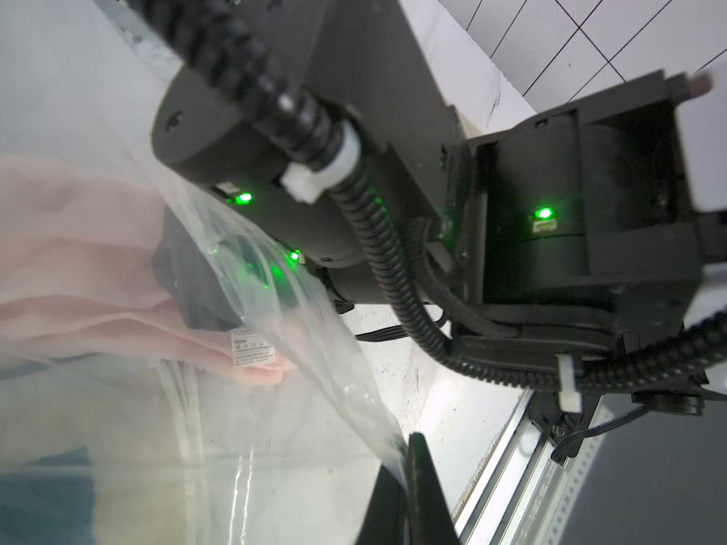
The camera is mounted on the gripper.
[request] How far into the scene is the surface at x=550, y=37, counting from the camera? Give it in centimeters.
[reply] 43
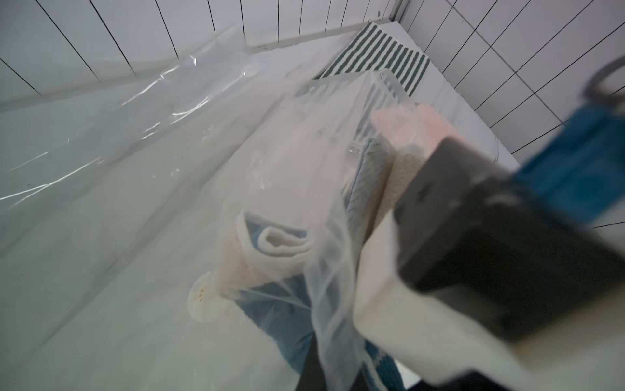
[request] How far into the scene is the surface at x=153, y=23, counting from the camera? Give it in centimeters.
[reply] 34
